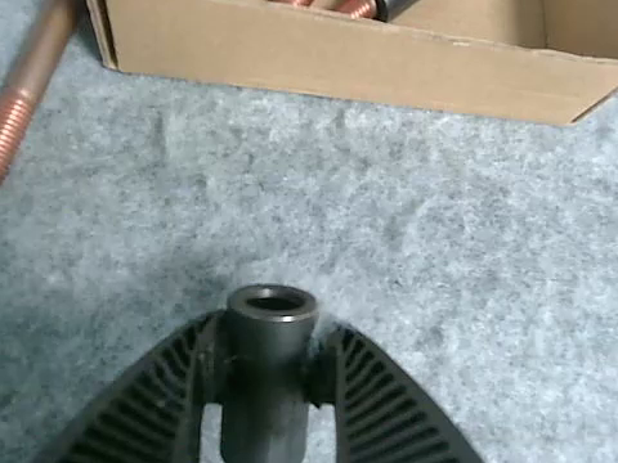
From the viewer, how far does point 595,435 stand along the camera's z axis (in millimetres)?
160

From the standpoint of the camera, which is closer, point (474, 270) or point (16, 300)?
point (16, 300)

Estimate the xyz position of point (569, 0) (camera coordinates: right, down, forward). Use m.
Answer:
(0.089, -0.079, 0.199)

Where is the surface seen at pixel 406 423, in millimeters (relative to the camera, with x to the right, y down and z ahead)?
(15, 31, 94)

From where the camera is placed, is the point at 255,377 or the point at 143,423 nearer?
the point at 143,423

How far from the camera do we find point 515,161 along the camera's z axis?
0.615 feet

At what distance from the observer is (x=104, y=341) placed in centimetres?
14.3

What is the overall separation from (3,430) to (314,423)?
0.236 feet

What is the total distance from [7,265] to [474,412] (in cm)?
12.6

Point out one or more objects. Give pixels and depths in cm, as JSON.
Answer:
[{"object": "brown cardboard box", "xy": [365, 55], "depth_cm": 16.0}]

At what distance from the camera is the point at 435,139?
0.604ft

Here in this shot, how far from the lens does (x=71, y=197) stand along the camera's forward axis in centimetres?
15.3

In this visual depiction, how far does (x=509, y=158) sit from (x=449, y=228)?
0.035m

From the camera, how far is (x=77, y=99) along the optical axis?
16.4 cm

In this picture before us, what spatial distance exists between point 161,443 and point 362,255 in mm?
88

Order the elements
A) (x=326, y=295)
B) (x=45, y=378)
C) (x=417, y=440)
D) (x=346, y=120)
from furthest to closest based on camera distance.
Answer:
(x=346, y=120)
(x=326, y=295)
(x=45, y=378)
(x=417, y=440)

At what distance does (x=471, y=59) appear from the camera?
0.528 feet

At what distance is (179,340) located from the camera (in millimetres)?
114
